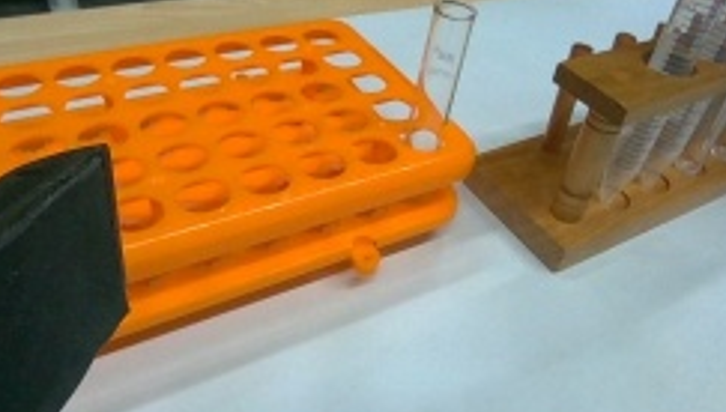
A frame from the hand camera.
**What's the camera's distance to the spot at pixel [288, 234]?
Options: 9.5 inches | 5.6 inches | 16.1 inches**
9.5 inches

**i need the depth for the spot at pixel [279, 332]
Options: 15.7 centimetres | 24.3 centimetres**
24.3 centimetres

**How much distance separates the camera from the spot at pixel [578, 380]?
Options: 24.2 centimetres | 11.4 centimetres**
24.2 centimetres

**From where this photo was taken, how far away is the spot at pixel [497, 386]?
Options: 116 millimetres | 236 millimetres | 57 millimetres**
236 millimetres

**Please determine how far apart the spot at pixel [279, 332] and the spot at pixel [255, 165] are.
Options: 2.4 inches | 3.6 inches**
2.4 inches

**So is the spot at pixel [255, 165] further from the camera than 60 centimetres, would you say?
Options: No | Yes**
No

